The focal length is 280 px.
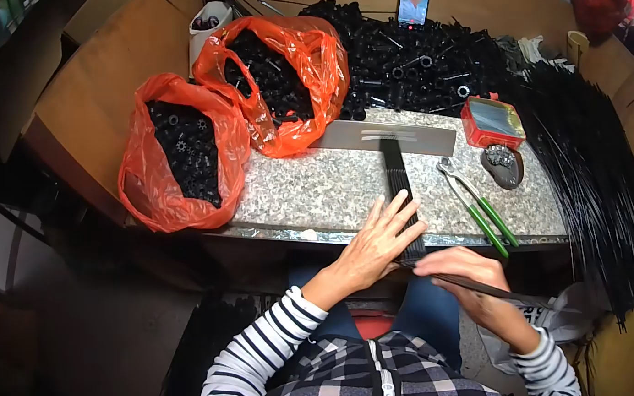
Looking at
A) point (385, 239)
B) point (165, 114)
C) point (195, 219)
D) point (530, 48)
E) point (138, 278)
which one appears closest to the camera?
point (385, 239)

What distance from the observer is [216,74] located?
0.426 m

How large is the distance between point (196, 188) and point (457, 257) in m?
0.395

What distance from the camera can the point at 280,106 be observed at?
0.513m

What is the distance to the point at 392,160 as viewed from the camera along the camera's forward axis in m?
0.434

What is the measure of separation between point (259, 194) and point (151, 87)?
11.18 inches

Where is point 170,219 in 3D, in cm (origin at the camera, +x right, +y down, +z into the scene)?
(-23.0, 3.2, 39.4)

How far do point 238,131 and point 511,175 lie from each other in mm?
498

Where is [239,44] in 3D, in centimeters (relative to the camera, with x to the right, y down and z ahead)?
(-16.6, -30.0, 48.6)

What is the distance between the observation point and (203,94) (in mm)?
404

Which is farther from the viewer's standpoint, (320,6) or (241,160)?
(320,6)

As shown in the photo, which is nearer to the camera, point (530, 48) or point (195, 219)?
point (195, 219)

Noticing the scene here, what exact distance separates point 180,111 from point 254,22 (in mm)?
214

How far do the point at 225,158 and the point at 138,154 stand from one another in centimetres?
15.9

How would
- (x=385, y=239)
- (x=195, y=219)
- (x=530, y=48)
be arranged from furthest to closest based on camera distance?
(x=530, y=48)
(x=195, y=219)
(x=385, y=239)

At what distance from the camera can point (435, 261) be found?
0.277 meters

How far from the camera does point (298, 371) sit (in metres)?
0.463

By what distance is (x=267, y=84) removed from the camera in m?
0.510

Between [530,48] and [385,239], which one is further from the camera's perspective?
[530,48]

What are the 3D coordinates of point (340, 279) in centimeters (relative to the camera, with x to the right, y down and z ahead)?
(2.9, 10.8, 36.0)

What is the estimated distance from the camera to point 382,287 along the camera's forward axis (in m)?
1.023

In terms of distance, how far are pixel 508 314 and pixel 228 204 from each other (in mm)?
388

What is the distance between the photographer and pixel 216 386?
25.6cm
